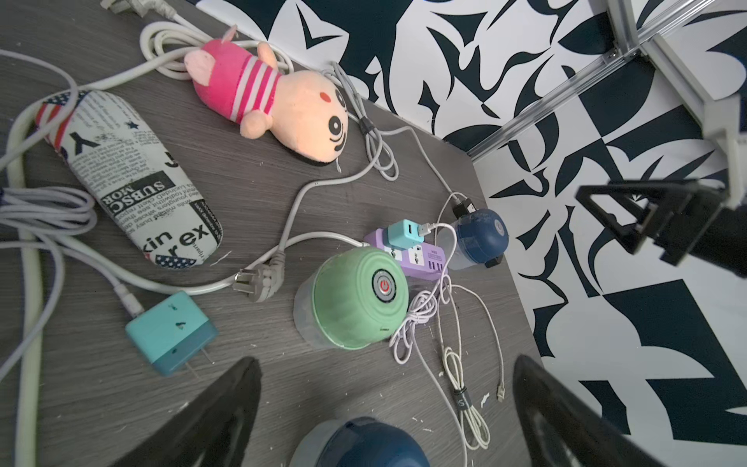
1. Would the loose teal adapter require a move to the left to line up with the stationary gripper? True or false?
false
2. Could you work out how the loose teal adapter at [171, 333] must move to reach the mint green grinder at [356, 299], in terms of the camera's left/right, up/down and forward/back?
right: 13.4 cm, up: 1.8 cm, forward: 2.2 cm
